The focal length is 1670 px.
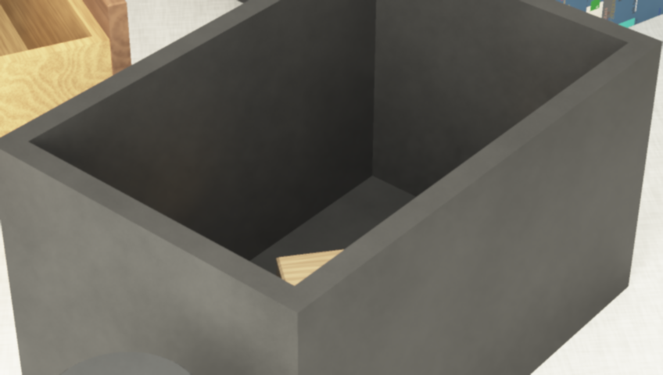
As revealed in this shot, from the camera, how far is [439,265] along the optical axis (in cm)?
79.7

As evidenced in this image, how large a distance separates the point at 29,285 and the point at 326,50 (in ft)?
0.79

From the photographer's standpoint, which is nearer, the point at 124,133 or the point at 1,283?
the point at 124,133

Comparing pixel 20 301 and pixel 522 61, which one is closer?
pixel 20 301

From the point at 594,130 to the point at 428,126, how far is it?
173 mm

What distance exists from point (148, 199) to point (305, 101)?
0.13 metres

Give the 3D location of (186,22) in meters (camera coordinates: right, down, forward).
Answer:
(-0.109, -0.124, 1.253)

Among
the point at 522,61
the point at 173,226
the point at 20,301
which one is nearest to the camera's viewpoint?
the point at 173,226

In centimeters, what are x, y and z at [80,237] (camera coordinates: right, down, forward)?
(-12.0, 2.4, 80.0)

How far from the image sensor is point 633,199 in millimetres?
953

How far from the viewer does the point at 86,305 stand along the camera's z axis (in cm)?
82.6

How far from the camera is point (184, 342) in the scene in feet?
2.57

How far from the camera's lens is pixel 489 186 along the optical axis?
2.646 ft

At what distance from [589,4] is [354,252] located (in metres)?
0.52

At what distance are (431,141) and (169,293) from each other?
307 millimetres

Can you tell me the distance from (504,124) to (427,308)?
8.39 inches

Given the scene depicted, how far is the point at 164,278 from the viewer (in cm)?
76.8

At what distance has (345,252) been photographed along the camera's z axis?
74.6 cm

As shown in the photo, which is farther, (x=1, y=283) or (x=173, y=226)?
(x=1, y=283)

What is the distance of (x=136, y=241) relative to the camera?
2.525 ft

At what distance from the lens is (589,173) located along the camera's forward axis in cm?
89.1

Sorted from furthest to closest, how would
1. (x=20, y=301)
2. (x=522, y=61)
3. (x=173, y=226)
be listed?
(x=522, y=61)
(x=20, y=301)
(x=173, y=226)

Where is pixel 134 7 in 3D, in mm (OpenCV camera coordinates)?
(-150, -137, 1271)
